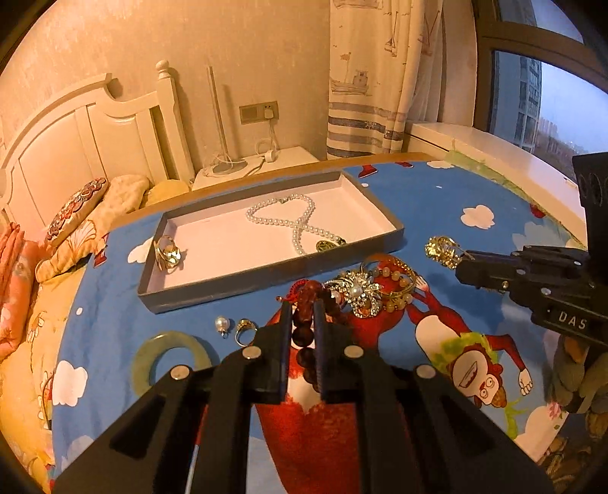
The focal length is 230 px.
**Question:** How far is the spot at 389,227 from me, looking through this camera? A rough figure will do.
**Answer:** Approx. 27 cm

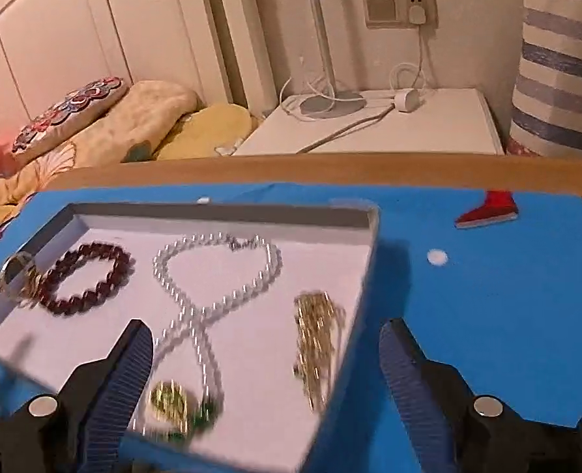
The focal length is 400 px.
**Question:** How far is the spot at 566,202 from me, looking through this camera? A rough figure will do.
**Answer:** Approx. 26 cm

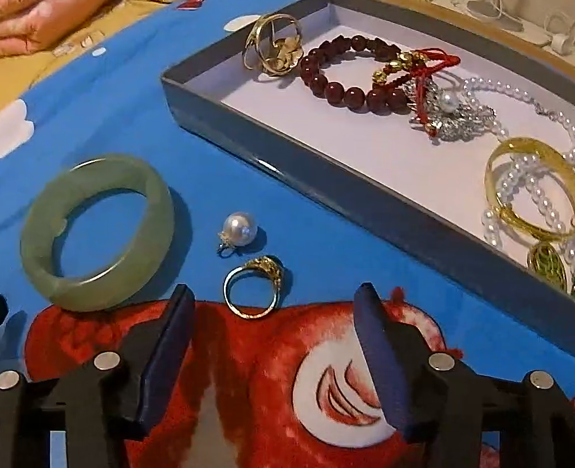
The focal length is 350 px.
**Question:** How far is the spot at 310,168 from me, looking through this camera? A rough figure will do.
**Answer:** Approx. 14 cm

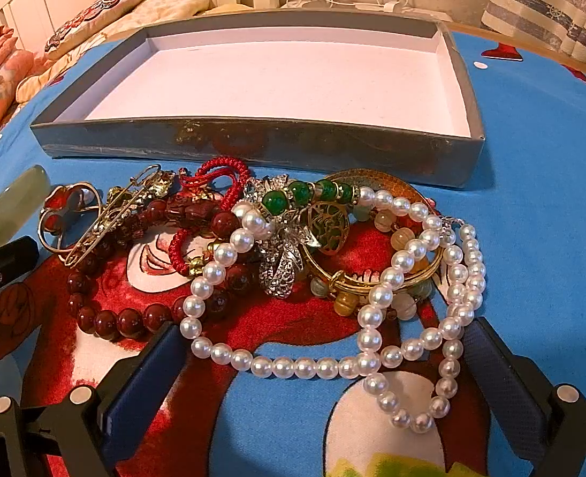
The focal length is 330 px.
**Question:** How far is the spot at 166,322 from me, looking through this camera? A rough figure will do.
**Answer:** Approx. 10 cm

